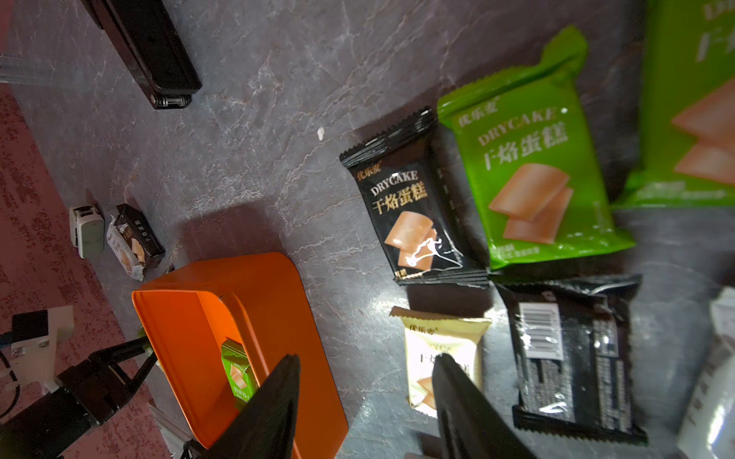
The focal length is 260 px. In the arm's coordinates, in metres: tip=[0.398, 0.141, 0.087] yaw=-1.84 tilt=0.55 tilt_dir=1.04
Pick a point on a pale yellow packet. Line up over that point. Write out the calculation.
Pale yellow packet: at (437, 333)
Going straight down, the gripper lands at: (421, 288)
Gap right in the picture ~ 0.012 m
Gap up in the picture ~ -0.024 m
Picture right, in the arm's axes = (cos(yaw), sin(yaw)) = (cos(-1.84), sin(-1.84)) = (-0.266, -0.964)
Picture up, in the arm's axes = (-sin(yaw), cos(yaw)) = (0.964, -0.266)
Move = gap right * picture right + gap up * picture up = 0.012 * (-0.266, -0.964) + (-0.024) * (0.964, -0.266) = (-0.026, -0.005) m
New position = tip + move = (0.398, 0.141) + (-0.026, -0.005) = (0.372, 0.136) m
Distance to move = sqrt((-0.026)**2 + (-0.005)**2) = 0.026 m
Already lined up (within 0.02 m)? 0.026 >= 0.02, so no
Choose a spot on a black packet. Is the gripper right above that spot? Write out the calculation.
Black packet: at (391, 166)
Going straight down, the gripper lands at: (421, 288)
Gap right in the picture ~ -0.018 m
Gap up in the picture ~ 0.062 m
Picture right, in the arm's axes = (cos(yaw), sin(yaw)) = (cos(-1.84), sin(-1.84)) = (-0.266, -0.964)
Picture up, in the arm's axes = (-sin(yaw), cos(yaw)) = (0.964, -0.266)
Move = gap right * picture right + gap up * picture up = -0.018 * (-0.266, -0.964) + 0.062 * (0.964, -0.266) = (0.065, 0.001) m
New position = tip + move = (0.398, 0.141) + (0.065, 0.001) = (0.463, 0.142) m
Distance to move = sqrt(0.065**2 + 0.001**2) = 0.065 m
Lined up (within 0.02 m)? 0.065 >= 0.02, so no
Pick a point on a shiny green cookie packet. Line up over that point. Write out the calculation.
Shiny green cookie packet: at (514, 117)
Going straight down, the gripper lands at: (421, 288)
Gap right in the picture ~ 0.032 m
Gap up in the picture ~ 0.084 m
Picture right, in the arm's axes = (cos(yaw), sin(yaw)) = (cos(-1.84), sin(-1.84)) = (-0.266, -0.964)
Picture up, in the arm's axes = (-sin(yaw), cos(yaw)) = (0.964, -0.266)
Move = gap right * picture right + gap up * picture up = 0.032 * (-0.266, -0.964) + 0.084 * (0.964, -0.266) = (0.072, -0.053) m
New position = tip + move = (0.398, 0.141) + (0.072, -0.053) = (0.470, 0.088) m
Distance to move = sqrt(0.072**2 + (-0.053)**2) = 0.089 m
Already lined up (within 0.02 m)? 0.089 >= 0.02, so no
